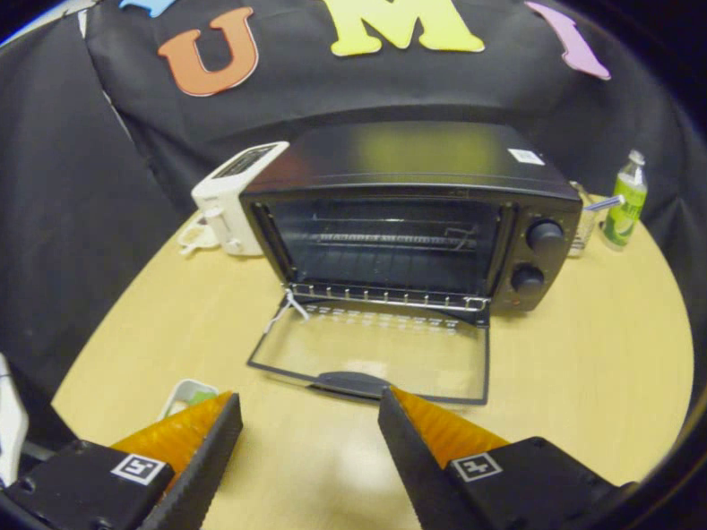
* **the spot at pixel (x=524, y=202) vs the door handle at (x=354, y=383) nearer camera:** The spot at pixel (x=524, y=202).
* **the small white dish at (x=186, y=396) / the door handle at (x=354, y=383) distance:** 0.202 m.
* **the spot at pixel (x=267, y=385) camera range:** 0.304 m.
